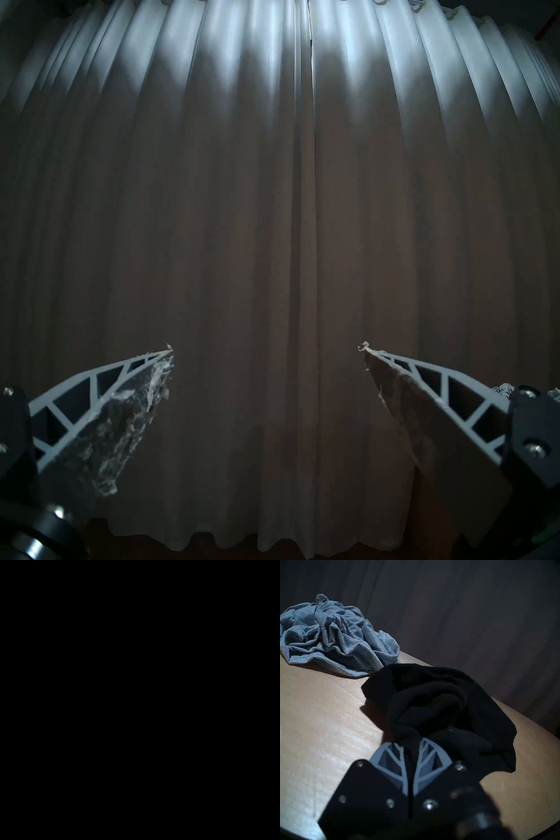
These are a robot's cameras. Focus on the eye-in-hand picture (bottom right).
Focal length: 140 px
[request] distance from camera to the black garment located at [443, 709]?
[reply] It's about 4.5 in away.
[request] depth of the spot at pixel [385, 605]
[reply] Approximately 28.4 in.
[request] Identify the one closer to the camera: the spot at pixel [353, 681] or the spot at pixel [289, 765].
[reply] The spot at pixel [289, 765].
[request] Estimate the distance between the camera and the spot at pixel [299, 679].
[reply] Estimated at 4.8 in.
[request] Where along the depth axis is the spot at pixel [479, 639], counting from the camera?
[reply] Somewhere near 31.4 in.
[request] Less than 2 in between the lens and the spot at pixel [291, 756]? Reply YES or NO.
[reply] NO
